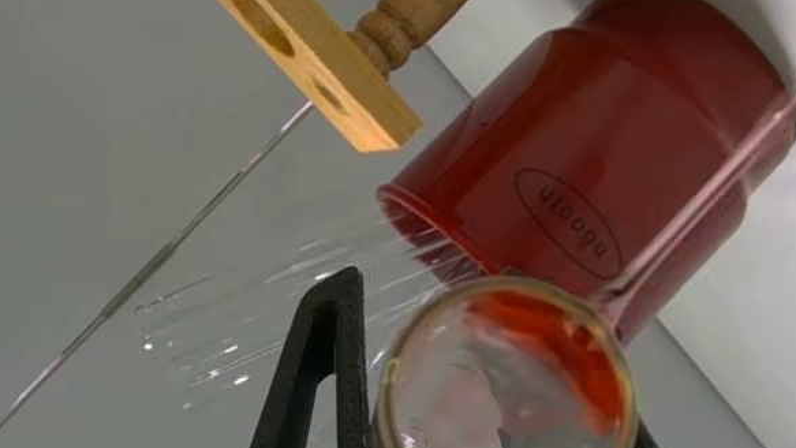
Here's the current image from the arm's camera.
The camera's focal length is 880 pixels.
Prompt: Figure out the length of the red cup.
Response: 90 mm

